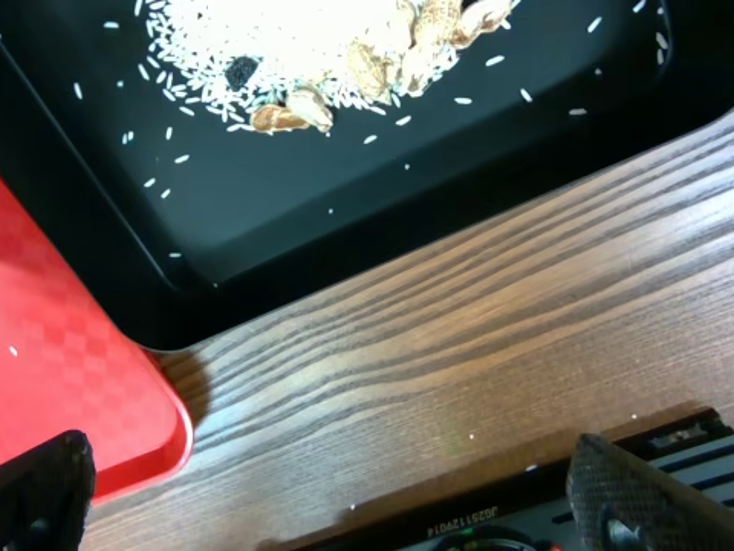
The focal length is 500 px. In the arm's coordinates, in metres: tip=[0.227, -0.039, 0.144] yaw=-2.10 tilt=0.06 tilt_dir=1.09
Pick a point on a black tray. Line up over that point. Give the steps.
Black tray: at (295, 207)
Going straight down, the gripper lands at: (352, 213)
Offset right in the picture ≈ -0.027 m
Offset up in the picture ≈ 0.002 m
Picture right, in the arm's axes = (cos(yaw), sin(yaw)) = (cos(-2.10), sin(-2.10)) = (-0.505, -0.863)
Picture up, in the arm's axes = (-sin(yaw), cos(yaw)) = (0.863, -0.505)
Move = offset right × picture right + offset up × picture up = -0.027 × (-0.505, -0.863) + 0.002 × (0.863, -0.505) = (0.015, 0.022) m
Target = tip + move = (0.227, -0.039) + (0.015, 0.022) = (0.242, -0.017) m
Distance to move = √(0.015² + 0.022²) = 0.027 m
Already lined up (within 0.02 m)? 0.027 ≥ 0.02, so no
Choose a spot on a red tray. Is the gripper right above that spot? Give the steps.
Red tray: at (14, 368)
Going straight down, the gripper lands at: (352, 213)
Offset right in the picture ≈ -0.198 m
Offset up in the picture ≈ -0.102 m
Picture right, in the arm's axes = (cos(yaw), sin(yaw)) = (cos(-2.10), sin(-2.10)) = (-0.505, -0.863)
Picture up, in the arm's axes = (-sin(yaw), cos(yaw)) = (0.863, -0.505)
Move = offset right × picture right + offset up × picture up = -0.198 × (-0.505, -0.863) + (-0.102) × (0.863, -0.505) = (0.012, 0.222) m
Target = tip + move = (0.227, -0.039) + (0.012, 0.222) = (0.239, 0.183) m
Distance to move = √(0.012² + 0.222²) = 0.222 m
Lined up (within 0.02 m)? 0.222 ≥ 0.02, so no
